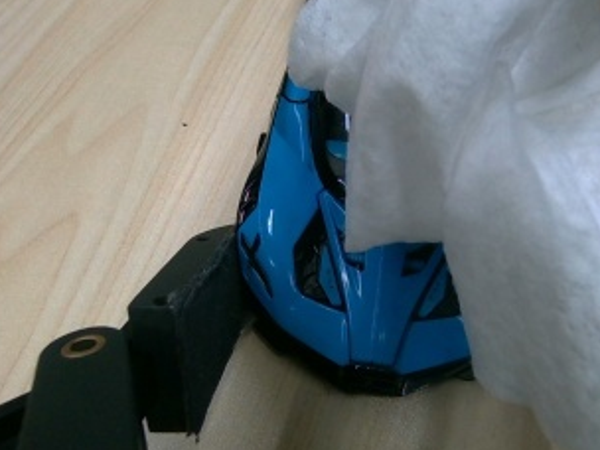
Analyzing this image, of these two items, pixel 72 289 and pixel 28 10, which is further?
pixel 28 10

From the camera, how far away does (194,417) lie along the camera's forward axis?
6.7cm

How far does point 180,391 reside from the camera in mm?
64

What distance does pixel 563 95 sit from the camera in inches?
1.95

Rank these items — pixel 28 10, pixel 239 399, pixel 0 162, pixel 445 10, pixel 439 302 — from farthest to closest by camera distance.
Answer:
pixel 28 10, pixel 0 162, pixel 239 399, pixel 439 302, pixel 445 10

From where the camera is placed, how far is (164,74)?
0.15m

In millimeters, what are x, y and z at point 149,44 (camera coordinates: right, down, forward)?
(-53, -64, 159)

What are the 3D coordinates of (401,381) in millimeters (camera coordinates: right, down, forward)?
(18, 28, 75)

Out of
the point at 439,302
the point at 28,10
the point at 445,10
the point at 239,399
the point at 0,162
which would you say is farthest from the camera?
the point at 28,10

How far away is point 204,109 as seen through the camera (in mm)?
142

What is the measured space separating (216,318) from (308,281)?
0.02 m

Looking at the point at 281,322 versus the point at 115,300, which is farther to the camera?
the point at 115,300

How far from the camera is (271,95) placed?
0.14m

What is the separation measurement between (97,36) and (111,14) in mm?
11

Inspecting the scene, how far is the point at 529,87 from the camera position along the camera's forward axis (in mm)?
50

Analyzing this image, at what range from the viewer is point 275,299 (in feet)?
0.26

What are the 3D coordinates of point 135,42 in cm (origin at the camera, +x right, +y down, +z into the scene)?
(-5.8, -6.5, 16.0)

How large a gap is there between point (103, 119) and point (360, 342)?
117mm

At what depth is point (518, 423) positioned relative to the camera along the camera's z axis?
3.54 inches

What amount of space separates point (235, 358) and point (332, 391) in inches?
0.98

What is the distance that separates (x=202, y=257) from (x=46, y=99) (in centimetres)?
11.5

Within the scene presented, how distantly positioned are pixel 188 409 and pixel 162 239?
0.07 meters

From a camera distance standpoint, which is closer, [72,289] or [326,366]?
[326,366]
